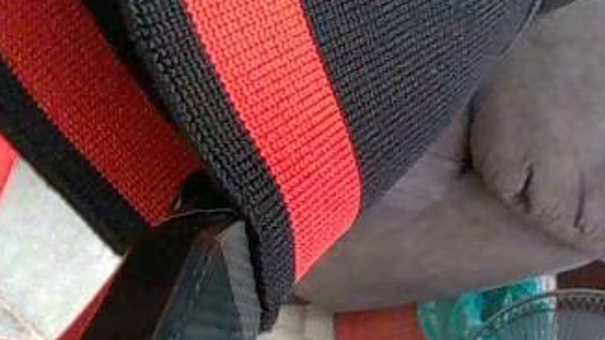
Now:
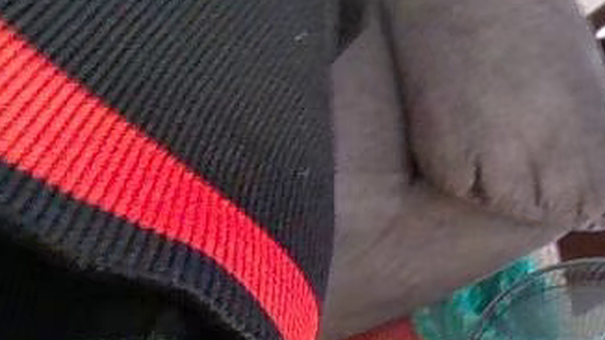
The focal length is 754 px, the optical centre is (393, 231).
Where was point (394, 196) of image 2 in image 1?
[442, 182]
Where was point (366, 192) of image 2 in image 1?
[419, 171]
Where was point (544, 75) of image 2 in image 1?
out of view
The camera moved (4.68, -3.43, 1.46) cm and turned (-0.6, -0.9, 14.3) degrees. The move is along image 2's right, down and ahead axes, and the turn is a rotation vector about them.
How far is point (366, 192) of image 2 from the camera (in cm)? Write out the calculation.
Same point in image 1: (419, 171)
Lens distortion: small
With the camera's turn undone = (419, 171) rotated by (0.6, 0.9, -14.3) degrees = (414, 157)
Disparity in x = 414 - 366 = 48 px
Pixels from centre = 414 - 393 = 21 px
Depth = (focal length × move right - pixels from centre × move ahead) / disparity = (754 × 4.68 - 21 × 1.46) / 48 = (3528.72 - 30.66) / 48 = 3498.06 / 48 = 72.9 cm
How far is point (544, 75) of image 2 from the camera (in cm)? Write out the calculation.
Same point in image 1: out of view, so can't triangulate
Depth by eye ≈ 77.7 cm
